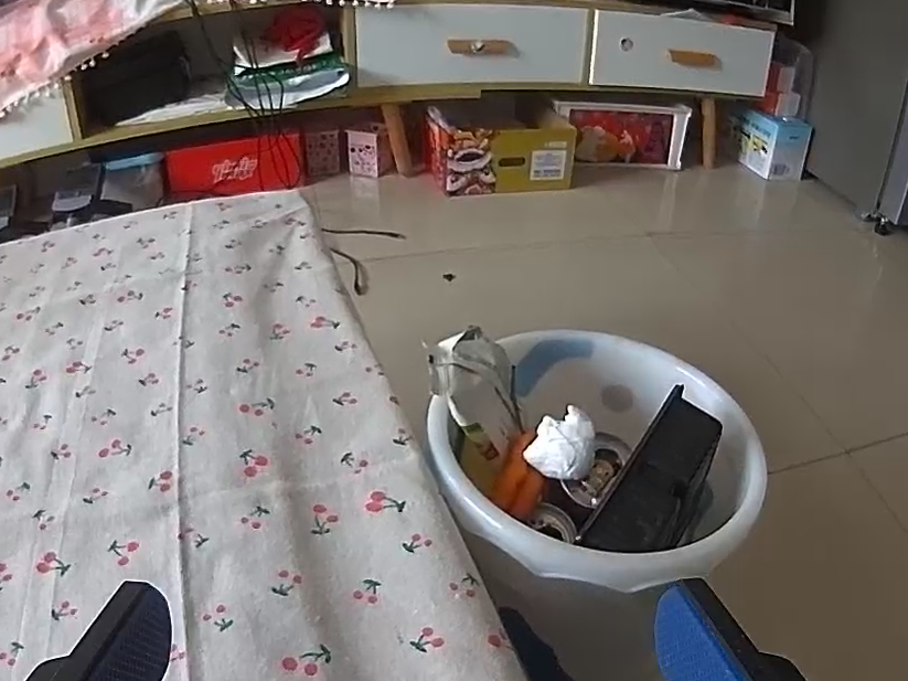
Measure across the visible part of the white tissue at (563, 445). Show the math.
True size ≈ 3.9 cm
Endpoints: (545, 477), (583, 412)
Size in the image = √((583 − 545)² + (477 − 412)²) = 75 px
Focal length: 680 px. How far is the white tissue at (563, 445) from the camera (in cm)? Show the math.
Distance from the camera = focal length × true size / size in the image = 680 × 3.9 / 75 = 35.4 cm
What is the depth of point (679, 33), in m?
1.219
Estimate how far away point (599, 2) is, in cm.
116.5
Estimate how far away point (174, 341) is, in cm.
39.8
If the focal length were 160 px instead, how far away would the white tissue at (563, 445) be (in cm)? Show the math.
Distance from the camera = focal length × true size / size in the image = 160 × 3.9 / 75 = 8.3 cm
